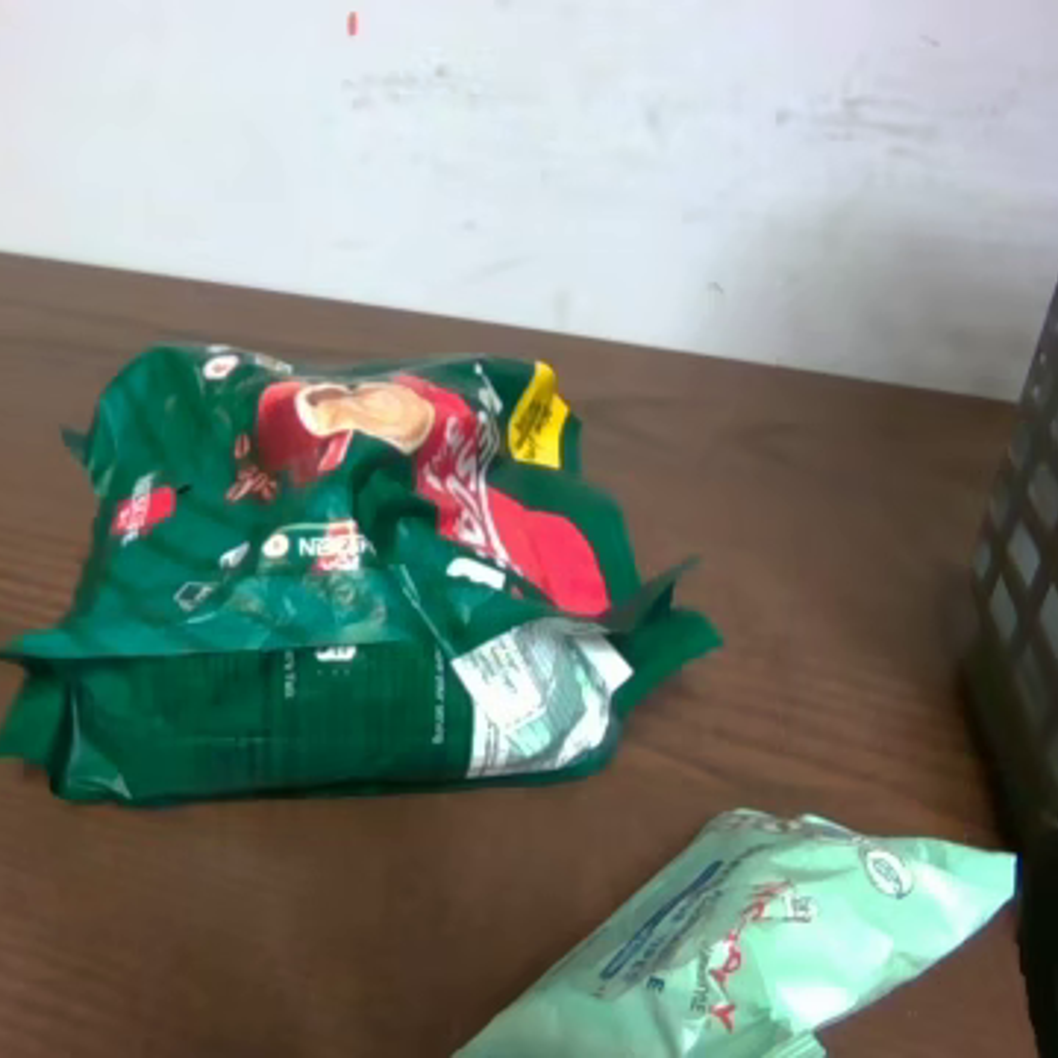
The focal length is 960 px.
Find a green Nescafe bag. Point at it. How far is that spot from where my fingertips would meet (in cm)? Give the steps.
Where the fingertips would meet: at (398, 868), depth ≈ 9.5 cm
Green Nescafe bag: at (371, 618), depth ≈ 27.5 cm
Ahead = object depth - fingertip depth = 27.5 - 9.5 = 18.0 cm
Right of the fingertips ≈ -0.9 cm
Down from the fingertips ≈ -0.9 cm
Total distance = √(ahead² + right² + down²) = √(18.0² + (-0.9)² + (-0.9)²) = 18.0 cm
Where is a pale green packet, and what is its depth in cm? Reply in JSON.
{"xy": [794, 915], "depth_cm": 21.5}
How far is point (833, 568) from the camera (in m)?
0.427
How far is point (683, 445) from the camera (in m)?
0.514
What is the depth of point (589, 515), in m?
0.389
